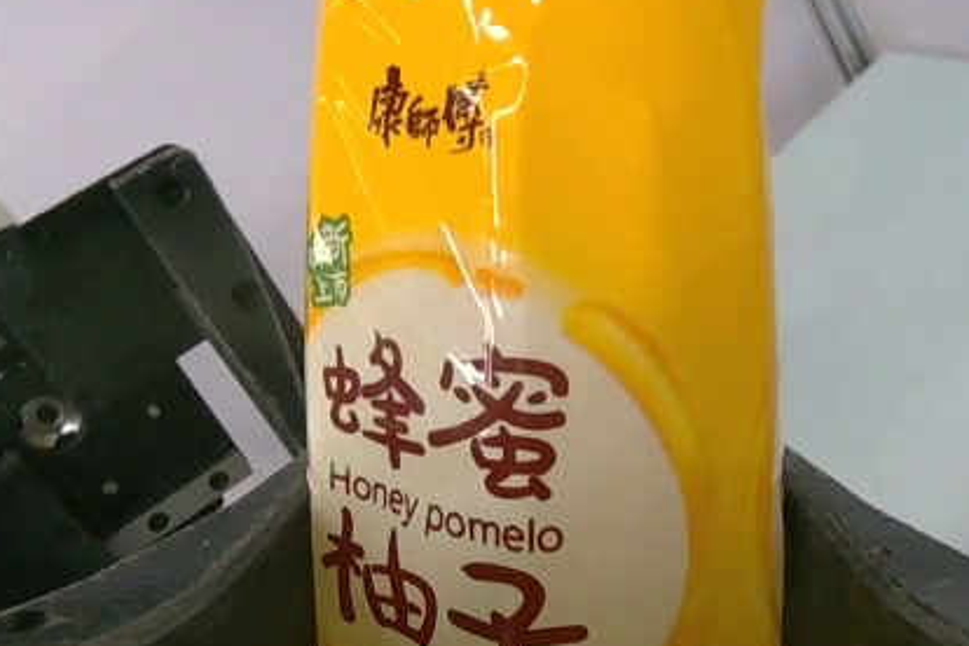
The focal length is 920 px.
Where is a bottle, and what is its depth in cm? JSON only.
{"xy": [541, 237], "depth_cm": 8.7}
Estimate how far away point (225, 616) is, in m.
0.087
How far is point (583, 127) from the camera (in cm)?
8.6
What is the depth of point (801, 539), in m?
0.109
